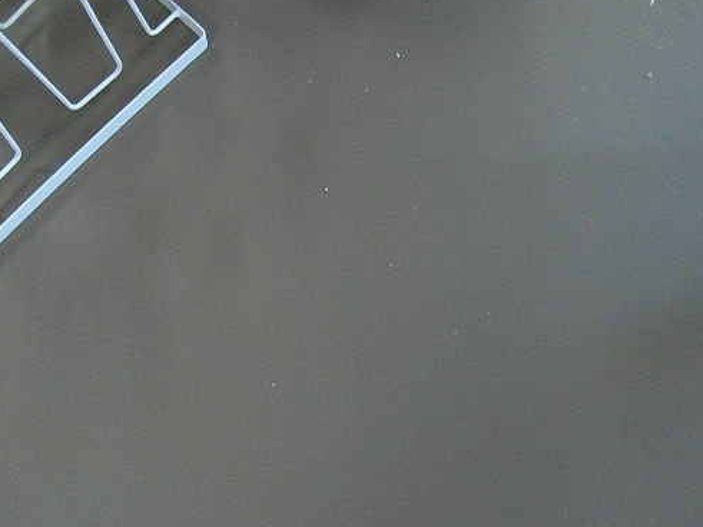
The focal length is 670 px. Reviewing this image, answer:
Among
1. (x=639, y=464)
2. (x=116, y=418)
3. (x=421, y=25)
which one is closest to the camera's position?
(x=116, y=418)

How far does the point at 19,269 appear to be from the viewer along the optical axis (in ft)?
1.339

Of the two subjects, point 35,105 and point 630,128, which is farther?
point 630,128

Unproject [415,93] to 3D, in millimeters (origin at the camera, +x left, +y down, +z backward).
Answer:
(-44, -116, -461)

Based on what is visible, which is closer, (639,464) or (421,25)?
(639,464)

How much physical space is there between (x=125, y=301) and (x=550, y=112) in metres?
0.313

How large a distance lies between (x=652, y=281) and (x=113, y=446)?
360 millimetres

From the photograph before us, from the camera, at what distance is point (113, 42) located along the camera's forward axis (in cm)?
44.5

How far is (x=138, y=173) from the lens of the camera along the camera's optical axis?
42.9cm

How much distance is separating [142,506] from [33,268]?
16.1 cm

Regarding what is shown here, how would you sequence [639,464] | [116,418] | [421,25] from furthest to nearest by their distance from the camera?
[421,25] → [639,464] → [116,418]

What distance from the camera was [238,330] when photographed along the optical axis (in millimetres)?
415

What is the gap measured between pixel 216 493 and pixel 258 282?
0.130m

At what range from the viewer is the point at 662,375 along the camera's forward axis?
1.439 ft

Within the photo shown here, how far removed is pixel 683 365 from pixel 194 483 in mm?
320

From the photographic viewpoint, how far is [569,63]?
478 millimetres

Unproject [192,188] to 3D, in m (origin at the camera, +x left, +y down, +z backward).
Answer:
(0.104, -0.049, -0.431)

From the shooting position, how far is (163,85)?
442 mm

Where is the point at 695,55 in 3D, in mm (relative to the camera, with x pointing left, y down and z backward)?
(-246, -149, -490)

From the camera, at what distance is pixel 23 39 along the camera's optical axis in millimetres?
438

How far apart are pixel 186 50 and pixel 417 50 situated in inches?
6.24

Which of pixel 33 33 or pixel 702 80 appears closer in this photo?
pixel 33 33

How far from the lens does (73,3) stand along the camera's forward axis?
1.468ft
